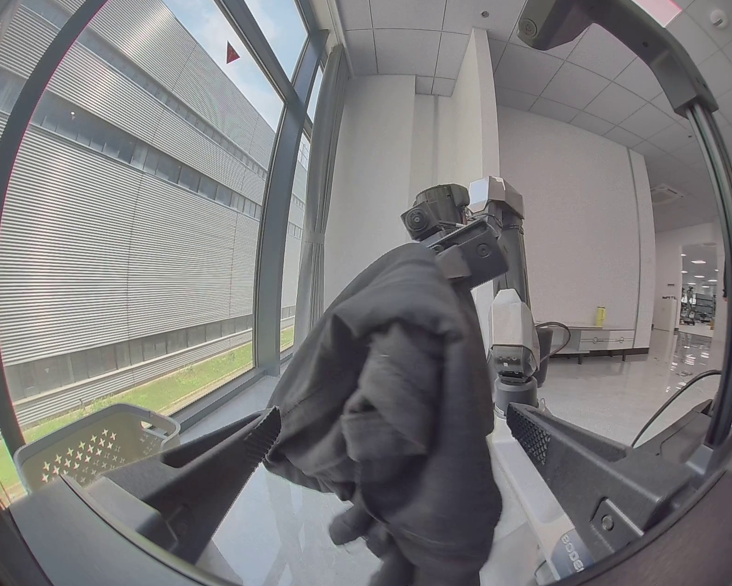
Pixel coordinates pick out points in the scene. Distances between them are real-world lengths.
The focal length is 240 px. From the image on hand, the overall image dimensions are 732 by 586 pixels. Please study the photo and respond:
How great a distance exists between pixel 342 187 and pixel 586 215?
2.82 m

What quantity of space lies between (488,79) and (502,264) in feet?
6.63

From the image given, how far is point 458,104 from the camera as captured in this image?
183.4 cm

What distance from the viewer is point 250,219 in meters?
1.40

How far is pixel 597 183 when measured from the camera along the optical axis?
202.4 centimetres

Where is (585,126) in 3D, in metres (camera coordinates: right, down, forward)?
(2.812, -2.185, 1.959)

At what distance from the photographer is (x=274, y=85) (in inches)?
47.90

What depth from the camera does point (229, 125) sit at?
102.2cm

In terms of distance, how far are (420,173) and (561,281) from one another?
197.1 cm

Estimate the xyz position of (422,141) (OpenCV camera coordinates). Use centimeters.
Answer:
(56.4, -157.7, 220.2)

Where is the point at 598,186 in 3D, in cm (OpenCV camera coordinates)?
(285.9, -132.6, 202.4)

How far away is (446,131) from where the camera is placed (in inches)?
84.74

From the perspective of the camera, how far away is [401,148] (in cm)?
199.1

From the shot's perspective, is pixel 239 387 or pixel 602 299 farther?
pixel 602 299

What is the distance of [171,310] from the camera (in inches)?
35.39

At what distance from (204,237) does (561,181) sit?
3.40 metres

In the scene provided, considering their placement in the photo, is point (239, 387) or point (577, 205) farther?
point (577, 205)

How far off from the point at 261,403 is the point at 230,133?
4.807ft

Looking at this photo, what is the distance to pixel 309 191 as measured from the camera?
1.73 m

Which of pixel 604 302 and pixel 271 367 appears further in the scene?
pixel 604 302

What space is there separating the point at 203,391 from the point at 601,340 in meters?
3.46
